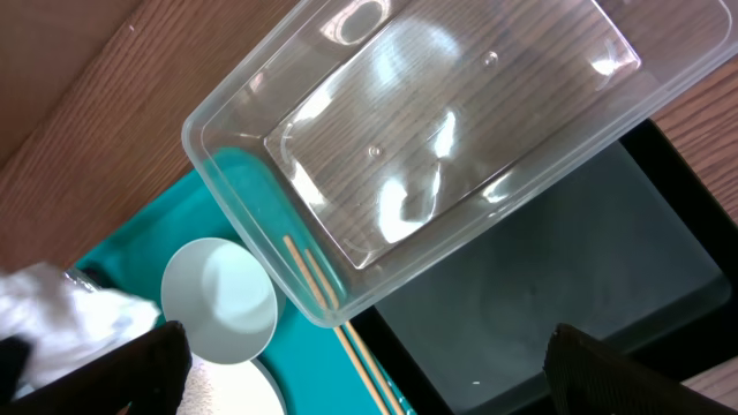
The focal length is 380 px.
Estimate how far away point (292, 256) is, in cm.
36.5
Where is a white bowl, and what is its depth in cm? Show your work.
Position in the image: (219, 295)
Edge pixels: (179, 248), (261, 352)
Size in the image = sqrt((261 - 179)**2 + (352 - 248)**2) = 132 px
Real size ~ 12.4 cm
Depth = focal length * real size / size in the image = 380 * 12.4 / 132 = 35.7 cm
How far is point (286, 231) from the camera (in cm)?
36.5
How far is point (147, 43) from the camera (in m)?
0.385
